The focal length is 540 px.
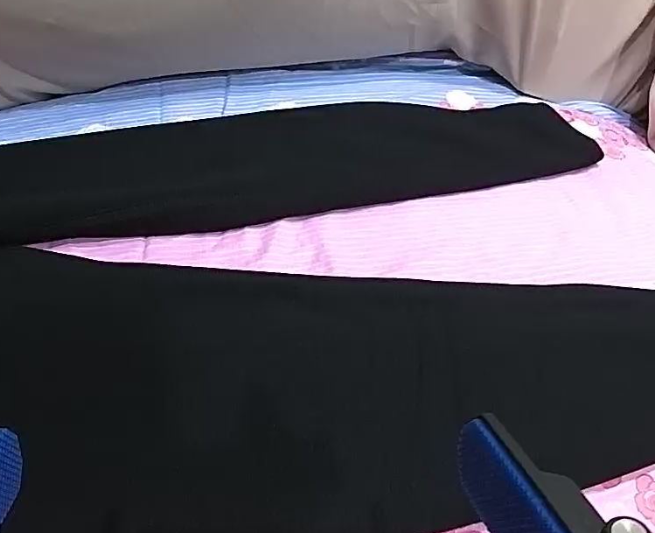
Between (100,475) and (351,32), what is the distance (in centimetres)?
47.8

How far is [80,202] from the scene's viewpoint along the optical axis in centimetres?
35.2

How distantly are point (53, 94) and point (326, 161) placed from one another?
1.089 feet

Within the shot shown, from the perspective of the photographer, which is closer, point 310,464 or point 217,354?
point 310,464

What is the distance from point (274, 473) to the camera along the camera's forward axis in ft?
0.75

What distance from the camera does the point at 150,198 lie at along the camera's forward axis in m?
0.37

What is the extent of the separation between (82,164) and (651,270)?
0.47m

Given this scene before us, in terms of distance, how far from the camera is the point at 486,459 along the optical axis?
0.342ft

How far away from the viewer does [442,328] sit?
308 mm

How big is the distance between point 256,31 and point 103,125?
0.18m

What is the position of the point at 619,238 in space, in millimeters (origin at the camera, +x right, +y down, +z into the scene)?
(247, -23, 406)

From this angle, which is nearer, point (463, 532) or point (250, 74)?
point (463, 532)

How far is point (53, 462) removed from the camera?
0.705 feet

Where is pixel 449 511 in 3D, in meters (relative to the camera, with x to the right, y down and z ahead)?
(0.058, 0.108, 0.221)

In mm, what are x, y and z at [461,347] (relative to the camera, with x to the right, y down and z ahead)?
(76, 45, 298)

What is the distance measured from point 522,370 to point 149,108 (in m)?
0.43

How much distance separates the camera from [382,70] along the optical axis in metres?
0.59

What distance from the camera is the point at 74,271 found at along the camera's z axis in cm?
31.1

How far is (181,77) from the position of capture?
0.56m

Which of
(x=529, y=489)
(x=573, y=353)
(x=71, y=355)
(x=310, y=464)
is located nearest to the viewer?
(x=529, y=489)

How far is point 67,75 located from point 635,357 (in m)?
0.57

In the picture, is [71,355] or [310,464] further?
[71,355]

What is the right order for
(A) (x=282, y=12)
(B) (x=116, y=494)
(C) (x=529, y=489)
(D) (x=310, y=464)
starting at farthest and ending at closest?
(A) (x=282, y=12), (D) (x=310, y=464), (B) (x=116, y=494), (C) (x=529, y=489)
